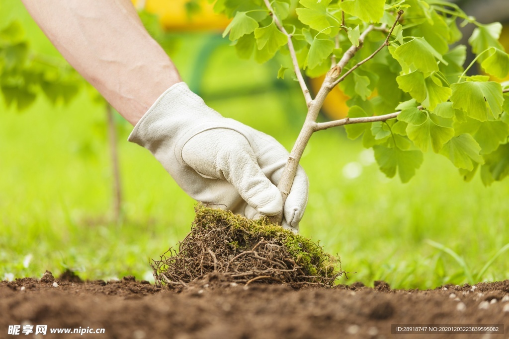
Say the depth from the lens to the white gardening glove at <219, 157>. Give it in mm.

About 805 mm.

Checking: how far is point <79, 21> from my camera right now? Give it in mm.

About 824 mm.

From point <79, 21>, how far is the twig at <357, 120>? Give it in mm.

About 333 mm.

